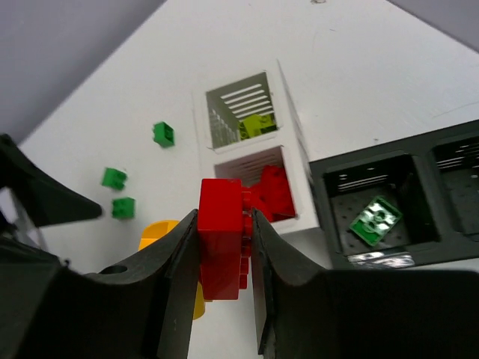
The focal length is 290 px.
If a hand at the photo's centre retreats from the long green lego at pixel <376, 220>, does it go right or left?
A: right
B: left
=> B
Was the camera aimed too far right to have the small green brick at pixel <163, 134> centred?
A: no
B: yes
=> B
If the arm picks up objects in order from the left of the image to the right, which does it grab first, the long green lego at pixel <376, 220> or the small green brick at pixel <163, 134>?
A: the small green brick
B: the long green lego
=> A
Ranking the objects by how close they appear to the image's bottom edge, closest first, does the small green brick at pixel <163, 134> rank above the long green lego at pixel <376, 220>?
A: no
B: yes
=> A
